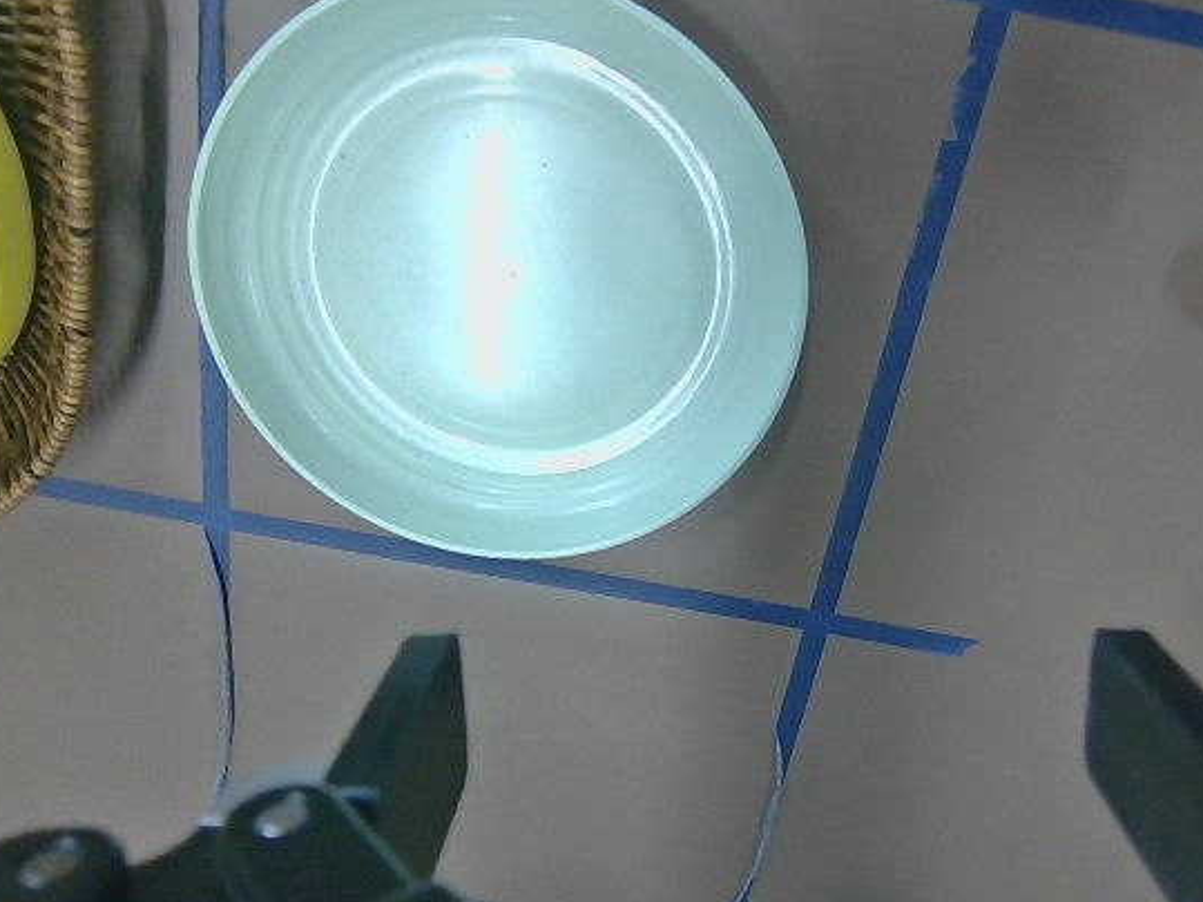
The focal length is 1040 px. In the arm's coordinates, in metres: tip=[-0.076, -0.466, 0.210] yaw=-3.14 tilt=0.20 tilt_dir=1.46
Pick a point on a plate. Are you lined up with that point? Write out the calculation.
Plate: pixel (498, 240)
Where the gripper would land: (758, 284)
Offset right in the picture ≈ -0.086 m
Offset up in the picture ≈ 0.013 m
Picture right, in the arm's axes = (cos(yaw), sin(yaw)) = (cos(-3.14), sin(-3.14)) = (-1.000, -0.002)
Picture up, in the arm's axes = (-sin(yaw), cos(yaw)) = (0.002, -1.000)
Move = offset right × picture right + offset up × picture up = -0.086 × (-1.000, -0.002) + 0.013 × (0.002, -1.000) = (0.086, -0.013) m
Target = tip + move = (-0.076, -0.466) + (0.086, -0.013) = (0.010, -0.479) m
Distance to move = √(0.086² + (-0.013)²) = 0.087 m
Lined up (within 0.02 m)? 0.087 ≥ 0.02, so no
